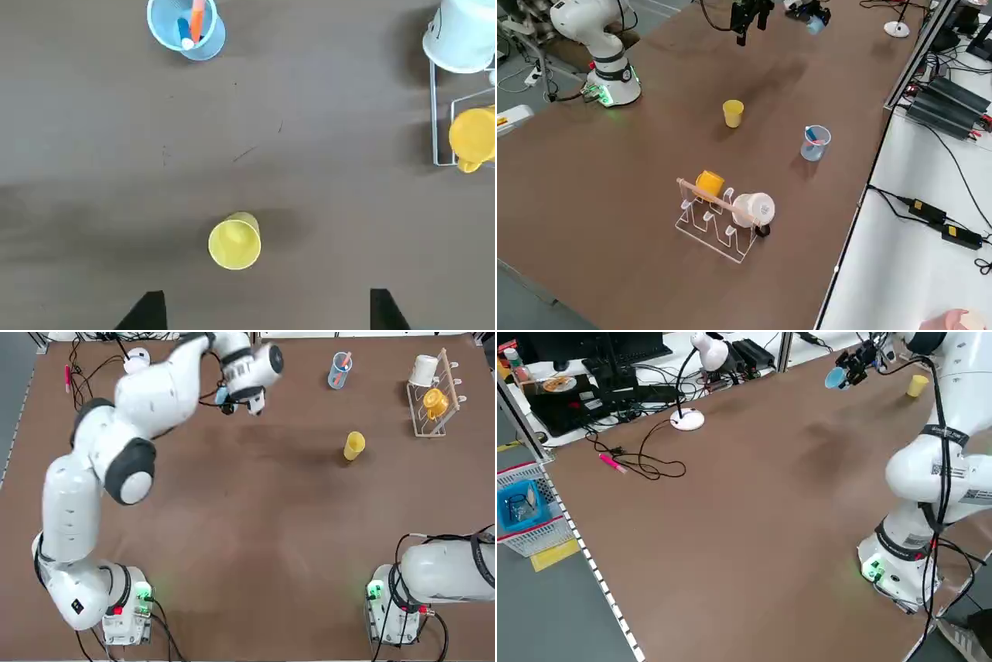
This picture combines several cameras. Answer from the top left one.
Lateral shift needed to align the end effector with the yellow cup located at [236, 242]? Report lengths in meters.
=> It comes to 0.081 meters left.
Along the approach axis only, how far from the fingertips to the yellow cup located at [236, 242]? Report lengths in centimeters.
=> 40.3 centimeters ahead.
